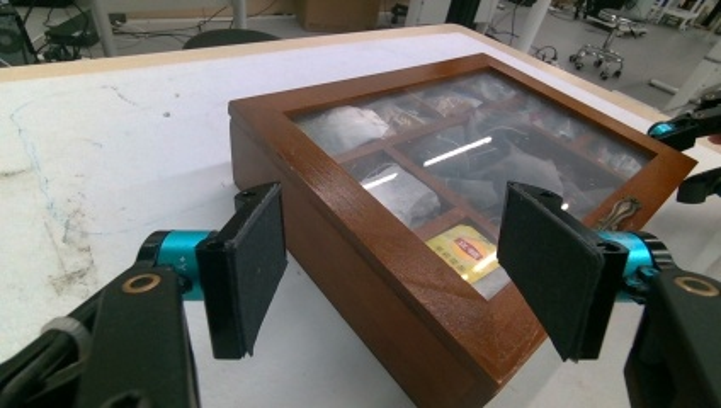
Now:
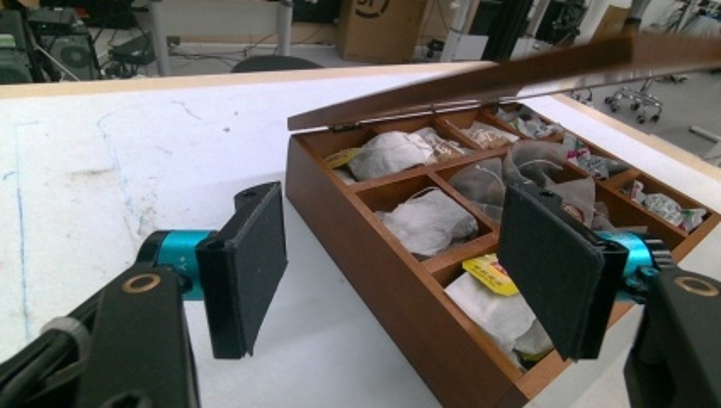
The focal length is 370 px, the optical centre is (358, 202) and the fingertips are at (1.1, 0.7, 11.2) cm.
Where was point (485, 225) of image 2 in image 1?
[447, 201]
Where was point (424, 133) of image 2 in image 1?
[380, 105]
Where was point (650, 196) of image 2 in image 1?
[616, 155]
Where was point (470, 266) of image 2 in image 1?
[433, 246]
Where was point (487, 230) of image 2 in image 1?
[450, 206]
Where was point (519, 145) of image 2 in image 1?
[482, 111]
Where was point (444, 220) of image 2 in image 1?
[403, 198]
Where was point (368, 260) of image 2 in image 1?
[323, 250]
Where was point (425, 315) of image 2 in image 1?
[386, 306]
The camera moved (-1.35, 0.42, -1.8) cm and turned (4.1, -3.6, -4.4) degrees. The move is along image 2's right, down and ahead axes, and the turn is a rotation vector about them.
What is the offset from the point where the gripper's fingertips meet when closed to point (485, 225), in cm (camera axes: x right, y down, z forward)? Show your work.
In image 1: (447, 201)
Lens distortion: small
Without the rotation = (447, 201) rotated by (-4.1, 3.6, 4.4) degrees = (471, 236)
Parallax in x = 471 - 485 = -14 px
Pixels from centre = 471 - 358 = 113 px
Depth = (focal length * move right - pixels from centre * move ahead) / parallax = (370 * (-1.35) - 113 * (-1.8)) / (-14) = (-499.5 - (-203.4)) / (-14) = -296.1 / (-14) = 21.2 cm
Right of the camera = (x - centre x) * depth / focal length = (485 - 358) * 21.2 / 370 = 7.3 cm
Down from the camera = (y - centre y) * depth / focal length = (225 - 202) * 21.2 / 370 = 1.3 cm
Offset = (right, down, depth) - fingertips = (7.3, 1.3, 21.2) - (1.1, 0.7, 11.2) = (6.2, 0.6, 10.0) cm
If I closed now, would that point be between the fingertips? no
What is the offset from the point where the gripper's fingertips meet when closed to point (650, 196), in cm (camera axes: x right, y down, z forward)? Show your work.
In image 1: (616, 155)
Lens distortion: small
Without the rotation = (616, 155) rotated by (-4.1, 3.6, 4.4) degrees = (653, 202)
Parallax in y = 202 - 196 = 6 px, too small to triangulate
Depth ~ 27.6 cm
Right of the camera ~ 22.1 cm
Down from the camera ~ -0.5 cm
Offset = (right, down, depth) - fingertips = (22.1, -0.5, 27.6) - (1.1, 0.7, 11.2) = (21.0, -1.2, 16.4) cm
If I closed now, would that point be between the fingertips? no
